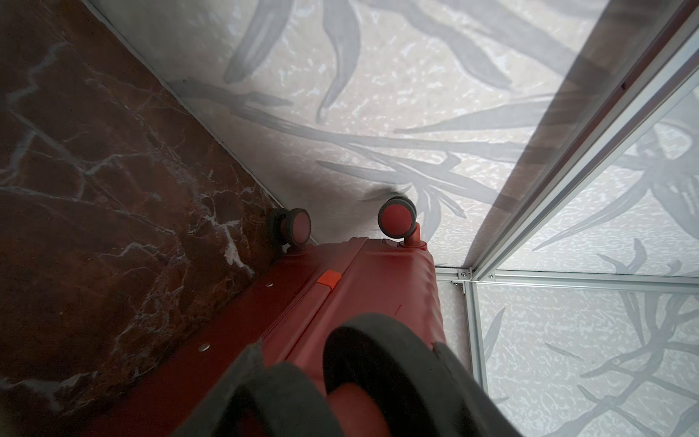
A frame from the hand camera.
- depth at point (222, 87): 243mm
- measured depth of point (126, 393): 185mm
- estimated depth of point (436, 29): 186mm
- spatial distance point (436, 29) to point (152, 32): 228mm
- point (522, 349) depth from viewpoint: 602mm
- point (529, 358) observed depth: 593mm
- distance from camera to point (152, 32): 201mm
